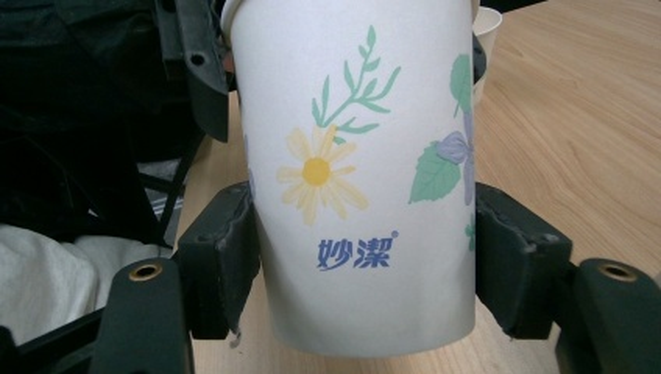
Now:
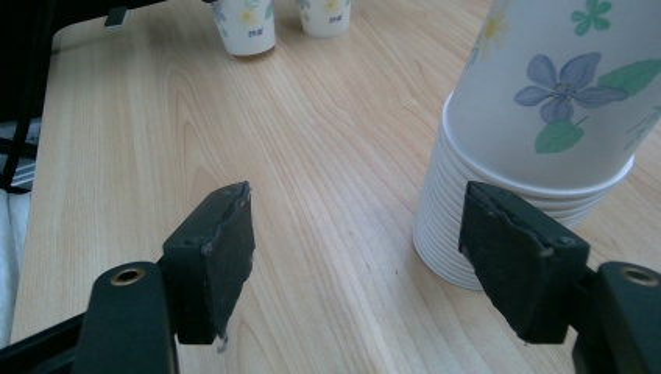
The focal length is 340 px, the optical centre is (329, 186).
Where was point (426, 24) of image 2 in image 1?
[577, 96]
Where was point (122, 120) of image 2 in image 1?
hidden
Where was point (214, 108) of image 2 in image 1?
hidden
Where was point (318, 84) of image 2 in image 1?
hidden
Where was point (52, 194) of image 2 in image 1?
hidden
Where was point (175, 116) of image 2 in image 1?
hidden
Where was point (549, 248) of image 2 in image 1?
on the gripper
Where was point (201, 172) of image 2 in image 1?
hidden
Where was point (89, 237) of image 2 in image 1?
hidden
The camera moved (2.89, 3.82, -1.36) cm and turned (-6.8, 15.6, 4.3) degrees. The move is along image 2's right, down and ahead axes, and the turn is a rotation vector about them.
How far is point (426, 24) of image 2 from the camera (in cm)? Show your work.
Same point in image 1: (577, 96)
Lens distortion: small
Without the rotation = (577, 96) rotated by (6.8, -15.6, -4.3) degrees = (455, 54)
Parallax in y = 54 - 24 = 30 px
Pixels from centre = 54 - 186 = -132 px
Depth = (focal length * move down - pixels from centre * move ahead) / parallax = (340 * 3.82 - (-132) * (-1.36)) / 30 = (1298.8 - 179.52) / 30 = 1119.28 / 30 = 37.3 cm
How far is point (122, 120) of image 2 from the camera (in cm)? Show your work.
Same point in image 1: hidden, so can't triangulate
Depth by eye ≈ 30.5 cm
